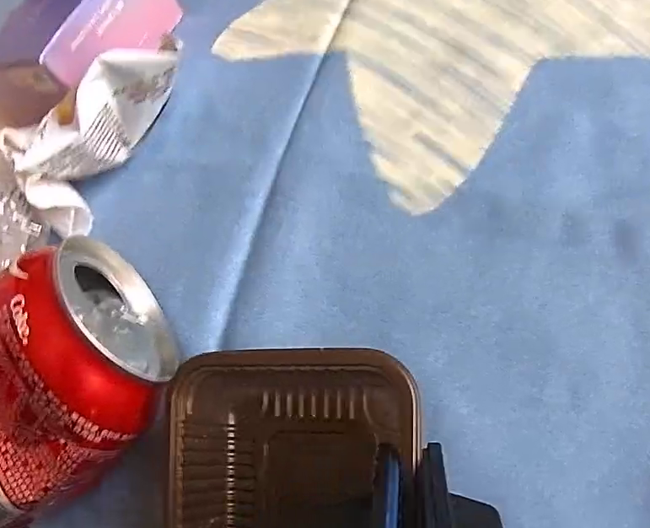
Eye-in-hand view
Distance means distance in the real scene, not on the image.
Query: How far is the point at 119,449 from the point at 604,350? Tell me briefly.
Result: Around 14.2 cm.
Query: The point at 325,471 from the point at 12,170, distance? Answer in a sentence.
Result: I'd say 16.1 cm.
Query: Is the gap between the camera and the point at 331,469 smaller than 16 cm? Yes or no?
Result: yes
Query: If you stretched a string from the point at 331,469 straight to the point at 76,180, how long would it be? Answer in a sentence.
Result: That's roughly 17.8 cm.
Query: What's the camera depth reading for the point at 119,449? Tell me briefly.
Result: Approximately 13.6 cm.
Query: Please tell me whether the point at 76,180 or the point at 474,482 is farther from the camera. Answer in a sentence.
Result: The point at 76,180 is more distant.
